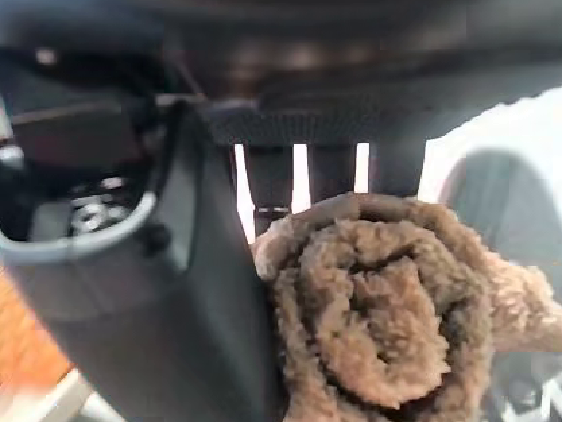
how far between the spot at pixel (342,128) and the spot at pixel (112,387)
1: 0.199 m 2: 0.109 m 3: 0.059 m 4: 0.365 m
3
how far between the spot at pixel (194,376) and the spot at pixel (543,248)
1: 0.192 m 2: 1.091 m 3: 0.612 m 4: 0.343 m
1
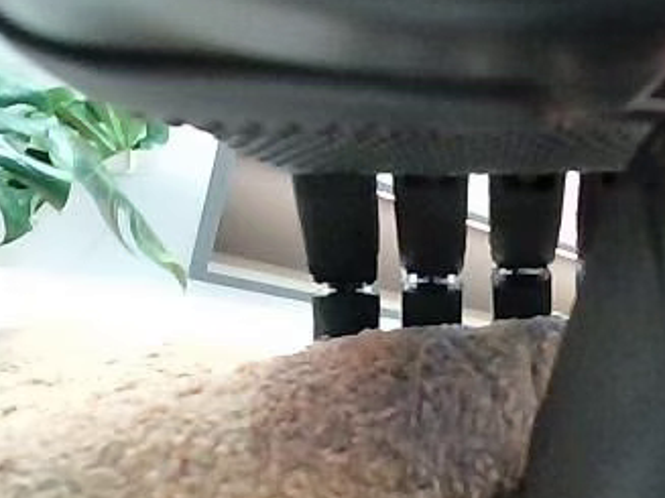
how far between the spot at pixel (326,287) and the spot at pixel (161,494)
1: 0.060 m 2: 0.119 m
1
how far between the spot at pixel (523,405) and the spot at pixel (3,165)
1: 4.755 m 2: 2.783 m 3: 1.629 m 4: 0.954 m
4
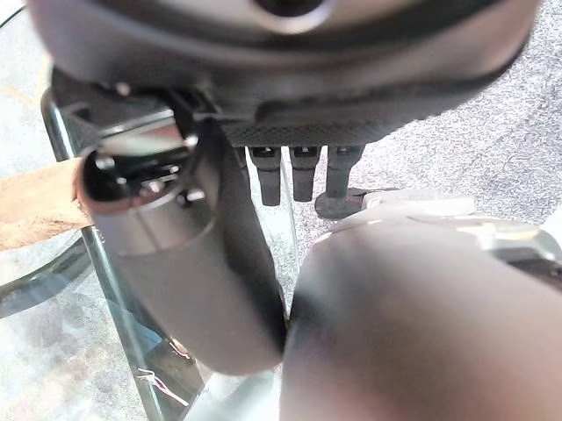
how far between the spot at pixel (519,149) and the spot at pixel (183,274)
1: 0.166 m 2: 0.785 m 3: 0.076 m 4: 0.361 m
2
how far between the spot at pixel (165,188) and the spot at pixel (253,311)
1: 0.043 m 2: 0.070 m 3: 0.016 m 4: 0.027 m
1
